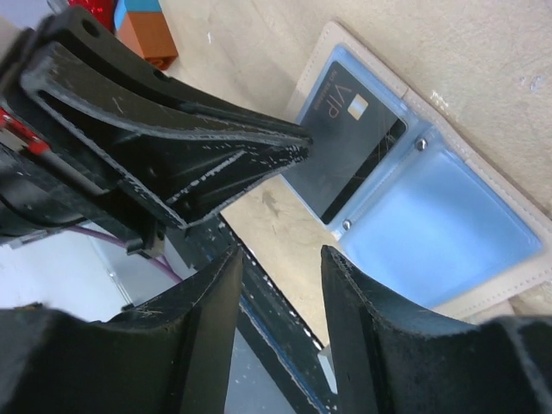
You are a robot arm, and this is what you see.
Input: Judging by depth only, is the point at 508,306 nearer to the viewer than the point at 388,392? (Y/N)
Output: N
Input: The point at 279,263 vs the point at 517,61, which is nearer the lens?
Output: The point at 517,61
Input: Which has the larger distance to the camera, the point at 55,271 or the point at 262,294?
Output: The point at 55,271
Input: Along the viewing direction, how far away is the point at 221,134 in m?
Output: 0.153m
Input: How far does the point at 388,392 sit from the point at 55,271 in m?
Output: 2.609m
